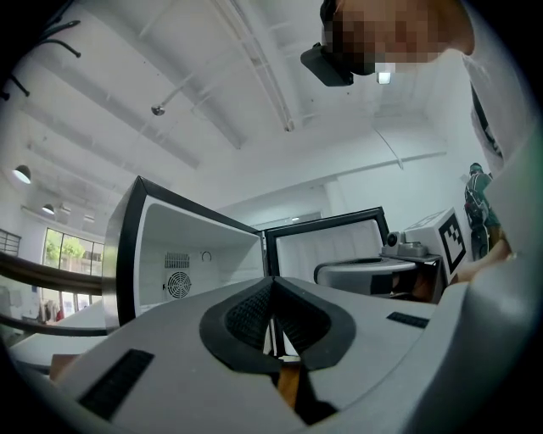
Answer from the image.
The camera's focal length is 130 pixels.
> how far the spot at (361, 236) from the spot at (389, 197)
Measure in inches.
About 88.6 inches.
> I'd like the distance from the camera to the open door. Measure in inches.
About 19.3 inches.
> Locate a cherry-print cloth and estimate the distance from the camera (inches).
The camera can't see the cherry-print cloth from here.
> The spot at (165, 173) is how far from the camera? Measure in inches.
About 125.9 inches.
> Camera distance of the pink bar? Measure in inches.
No pink bar in view, so I can't say.
